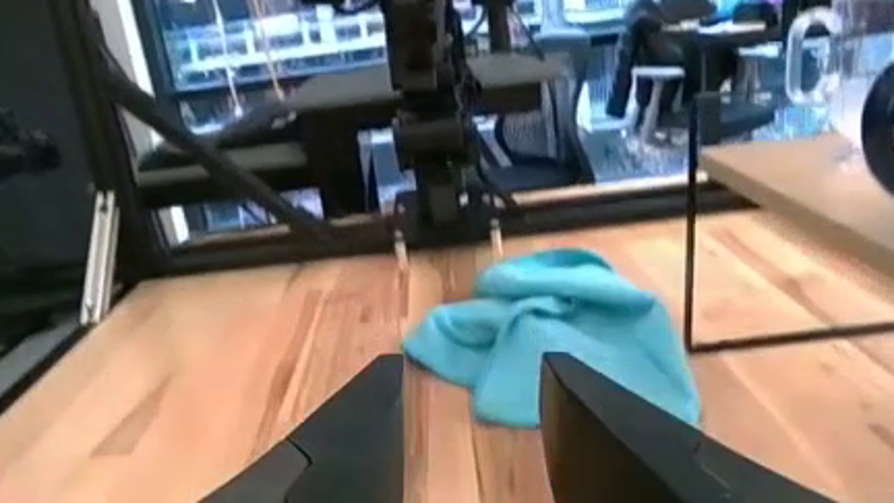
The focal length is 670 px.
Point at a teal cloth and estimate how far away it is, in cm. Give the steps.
Pixel: (557, 305)
Opposite edges: (404, 342), (675, 335)
Apparent size = sqrt((675 - 404)**2 + (342 - 335)**2) = 271 px
Real size ~ 20.0 cm
Depth = focal length * real size / apparent size = 670 * 20.0 / 271 = 49.4 cm
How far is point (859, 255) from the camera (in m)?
0.262
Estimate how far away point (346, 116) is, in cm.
107.3
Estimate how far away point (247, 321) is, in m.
0.642
